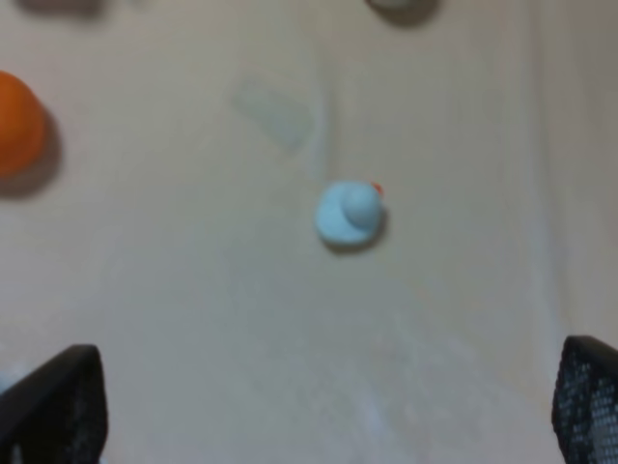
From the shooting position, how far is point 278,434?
0.422 metres

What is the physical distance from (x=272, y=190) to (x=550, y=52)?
0.756ft

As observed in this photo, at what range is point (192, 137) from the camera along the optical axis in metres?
0.437

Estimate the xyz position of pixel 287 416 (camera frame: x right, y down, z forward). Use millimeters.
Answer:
(-17, 131, 423)

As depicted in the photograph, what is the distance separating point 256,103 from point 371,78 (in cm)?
8.8

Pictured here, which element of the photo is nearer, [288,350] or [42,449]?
[42,449]

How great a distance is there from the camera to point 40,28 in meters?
0.442

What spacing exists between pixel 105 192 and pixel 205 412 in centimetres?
17.5

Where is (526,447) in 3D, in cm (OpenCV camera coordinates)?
(15.2, 15.2, 42.1)

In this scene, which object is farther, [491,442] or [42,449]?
[491,442]

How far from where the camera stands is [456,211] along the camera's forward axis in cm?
43.4

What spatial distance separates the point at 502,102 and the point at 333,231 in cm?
15.9

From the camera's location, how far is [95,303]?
429 mm

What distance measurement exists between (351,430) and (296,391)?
4.8 centimetres

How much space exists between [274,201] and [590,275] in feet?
0.772

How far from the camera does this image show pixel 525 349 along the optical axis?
0.426 m

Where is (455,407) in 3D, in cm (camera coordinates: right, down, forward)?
(10.3, 12.5, 42.3)

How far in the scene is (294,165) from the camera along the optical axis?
1.432ft

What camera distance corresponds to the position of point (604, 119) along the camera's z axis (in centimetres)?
43.7

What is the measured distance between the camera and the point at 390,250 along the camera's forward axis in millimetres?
432
